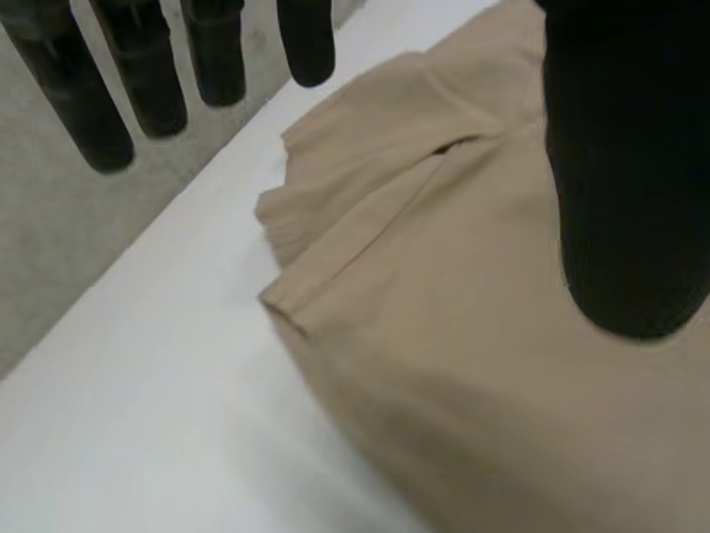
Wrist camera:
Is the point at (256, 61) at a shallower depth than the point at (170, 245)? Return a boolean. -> false
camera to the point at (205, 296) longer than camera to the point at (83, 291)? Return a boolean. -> false
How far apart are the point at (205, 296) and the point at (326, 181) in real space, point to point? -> approx. 0.174 meters
